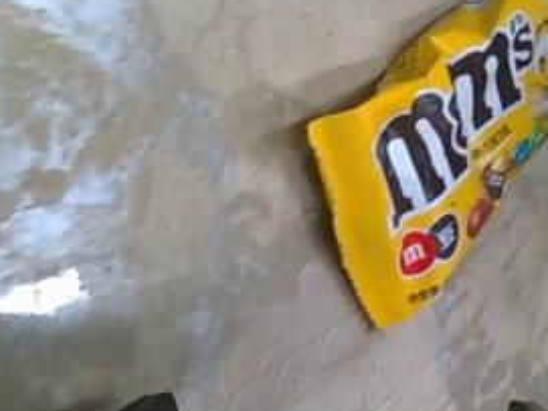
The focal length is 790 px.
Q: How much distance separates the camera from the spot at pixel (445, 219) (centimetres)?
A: 20.5 centimetres
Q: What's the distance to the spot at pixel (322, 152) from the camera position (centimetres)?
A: 18.1 centimetres
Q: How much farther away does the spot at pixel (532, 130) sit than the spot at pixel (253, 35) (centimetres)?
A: 5.6 centimetres
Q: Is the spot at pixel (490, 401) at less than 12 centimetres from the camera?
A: no
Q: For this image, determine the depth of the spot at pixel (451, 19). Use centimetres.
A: 21.8 centimetres
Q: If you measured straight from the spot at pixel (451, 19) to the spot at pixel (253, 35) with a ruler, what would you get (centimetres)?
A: 6.6 centimetres
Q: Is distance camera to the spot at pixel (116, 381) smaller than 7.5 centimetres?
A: no
